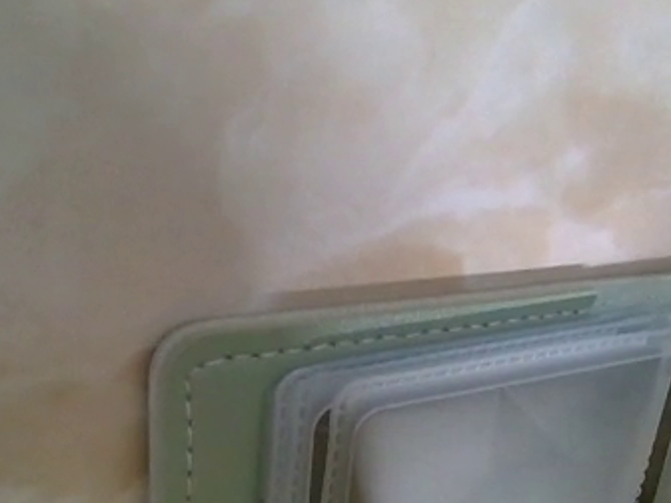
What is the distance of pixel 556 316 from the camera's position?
10.0 cm

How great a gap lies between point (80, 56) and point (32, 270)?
0.02 meters

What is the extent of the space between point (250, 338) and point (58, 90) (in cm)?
3.0

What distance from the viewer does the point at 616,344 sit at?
0.333 feet

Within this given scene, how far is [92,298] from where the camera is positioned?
0.235ft

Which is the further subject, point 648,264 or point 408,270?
point 648,264

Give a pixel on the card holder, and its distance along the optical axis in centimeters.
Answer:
[180, 480], 8.1 centimeters

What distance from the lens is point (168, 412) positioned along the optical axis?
0.255 ft

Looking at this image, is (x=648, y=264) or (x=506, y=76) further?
(x=648, y=264)

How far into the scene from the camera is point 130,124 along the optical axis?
6.8cm

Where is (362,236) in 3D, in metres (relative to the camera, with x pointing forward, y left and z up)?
(0.084, -0.003, 0.001)

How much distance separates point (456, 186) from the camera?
87mm

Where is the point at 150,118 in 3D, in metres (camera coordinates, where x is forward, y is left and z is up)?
(0.068, 0.016, 0.011)

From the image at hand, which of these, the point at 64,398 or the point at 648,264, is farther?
the point at 648,264

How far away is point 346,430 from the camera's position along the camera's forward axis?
0.08m

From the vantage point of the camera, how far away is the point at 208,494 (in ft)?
0.27

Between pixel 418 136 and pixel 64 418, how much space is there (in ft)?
0.15
